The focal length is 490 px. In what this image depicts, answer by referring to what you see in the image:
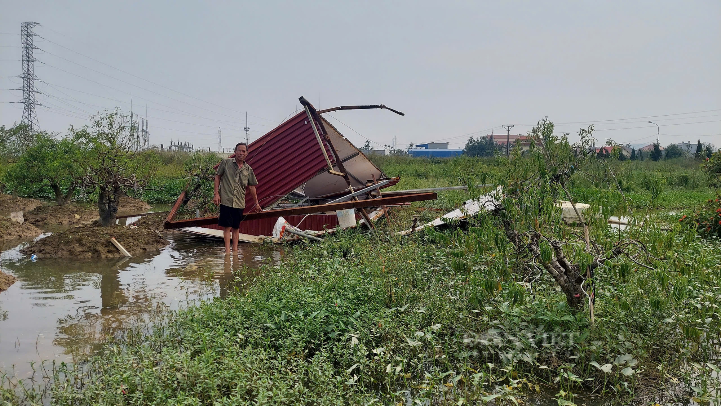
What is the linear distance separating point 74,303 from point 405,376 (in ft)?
12.0

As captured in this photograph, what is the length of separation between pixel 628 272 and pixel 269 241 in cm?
633

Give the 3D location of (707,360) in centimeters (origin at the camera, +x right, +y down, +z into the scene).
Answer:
(246, 111, 347)

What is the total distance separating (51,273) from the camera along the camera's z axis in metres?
6.39

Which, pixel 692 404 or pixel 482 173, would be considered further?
pixel 482 173

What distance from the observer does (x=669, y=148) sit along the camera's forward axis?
3806cm

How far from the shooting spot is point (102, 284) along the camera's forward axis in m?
5.83

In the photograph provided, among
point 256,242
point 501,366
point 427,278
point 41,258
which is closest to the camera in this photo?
point 501,366

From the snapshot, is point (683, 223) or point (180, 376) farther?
point (683, 223)

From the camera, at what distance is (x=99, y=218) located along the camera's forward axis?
10.9 meters

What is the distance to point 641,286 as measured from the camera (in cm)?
346

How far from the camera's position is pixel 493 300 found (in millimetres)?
4262

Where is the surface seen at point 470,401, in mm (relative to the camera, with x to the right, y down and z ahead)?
(661, 1194, 2934)

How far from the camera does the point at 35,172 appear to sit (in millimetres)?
13797

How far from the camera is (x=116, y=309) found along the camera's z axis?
15.8 feet

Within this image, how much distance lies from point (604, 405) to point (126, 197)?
51.6 feet

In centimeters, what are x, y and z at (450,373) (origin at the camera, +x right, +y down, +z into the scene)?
(60, 113, 323)

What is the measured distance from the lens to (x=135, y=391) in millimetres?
2842

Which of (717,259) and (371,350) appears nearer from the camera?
(371,350)

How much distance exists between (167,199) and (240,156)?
10.5 metres

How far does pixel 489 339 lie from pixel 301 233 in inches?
206

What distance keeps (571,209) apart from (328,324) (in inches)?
303

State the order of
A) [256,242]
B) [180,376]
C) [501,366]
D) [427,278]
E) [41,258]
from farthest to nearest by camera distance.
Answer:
[256,242], [41,258], [427,278], [501,366], [180,376]
